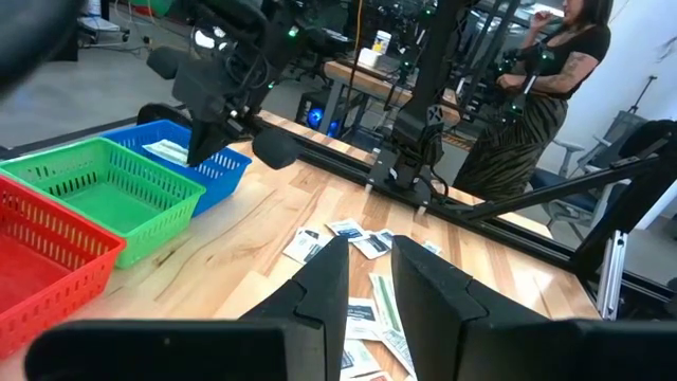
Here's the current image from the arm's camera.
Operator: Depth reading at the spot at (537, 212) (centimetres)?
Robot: 266.7 cm.
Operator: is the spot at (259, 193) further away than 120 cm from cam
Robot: No.
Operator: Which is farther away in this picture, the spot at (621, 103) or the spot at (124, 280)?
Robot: The spot at (621, 103).
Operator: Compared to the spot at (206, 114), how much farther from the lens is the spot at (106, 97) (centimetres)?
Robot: 221.0 cm.
